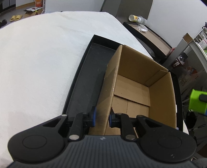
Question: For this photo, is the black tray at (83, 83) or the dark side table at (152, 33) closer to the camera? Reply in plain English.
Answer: Comparing how far the black tray at (83, 83) and the dark side table at (152, 33) are from the camera, the nearer is the black tray.

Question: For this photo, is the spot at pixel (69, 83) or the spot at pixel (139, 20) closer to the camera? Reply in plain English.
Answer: Comparing how far the spot at pixel (69, 83) and the spot at pixel (139, 20) are from the camera, the nearer is the spot at pixel (69, 83).

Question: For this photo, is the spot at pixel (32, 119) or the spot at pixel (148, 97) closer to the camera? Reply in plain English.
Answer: Comparing how far the spot at pixel (32, 119) and the spot at pixel (148, 97) are from the camera, the nearer is the spot at pixel (32, 119).

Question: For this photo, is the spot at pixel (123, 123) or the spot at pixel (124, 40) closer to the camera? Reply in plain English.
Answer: Comparing how far the spot at pixel (123, 123) and the spot at pixel (124, 40) are from the camera, the nearer is the spot at pixel (123, 123).

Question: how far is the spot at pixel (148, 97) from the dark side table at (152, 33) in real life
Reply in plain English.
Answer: The dark side table at (152, 33) and the spot at pixel (148, 97) are 75.9 cm apart.

